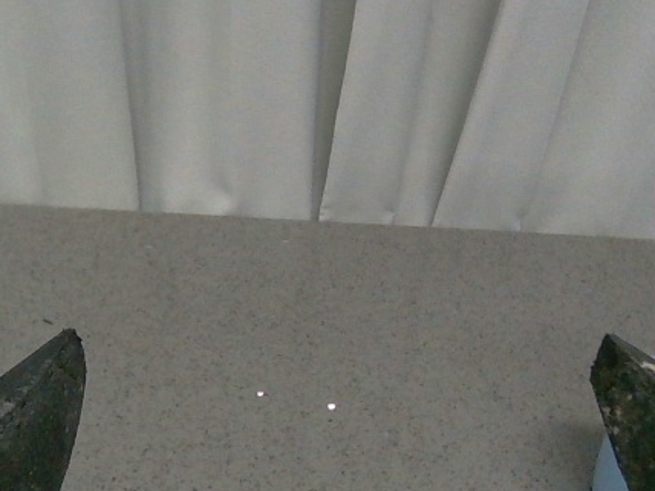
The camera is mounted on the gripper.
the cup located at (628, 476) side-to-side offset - 1.7 in right.
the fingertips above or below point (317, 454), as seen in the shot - Above.
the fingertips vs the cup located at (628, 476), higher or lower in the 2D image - Higher.
